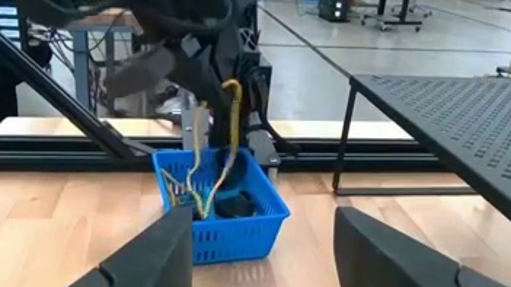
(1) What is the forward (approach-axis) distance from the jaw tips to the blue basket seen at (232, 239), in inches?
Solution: 11 in in the pointing direction.
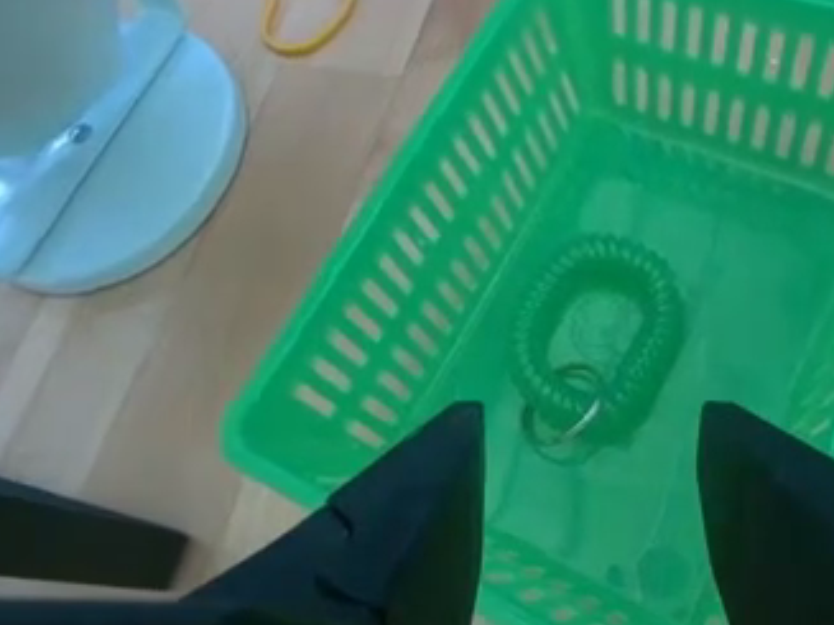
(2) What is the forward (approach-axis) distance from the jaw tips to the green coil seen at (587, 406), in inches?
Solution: 3 in in the pointing direction.
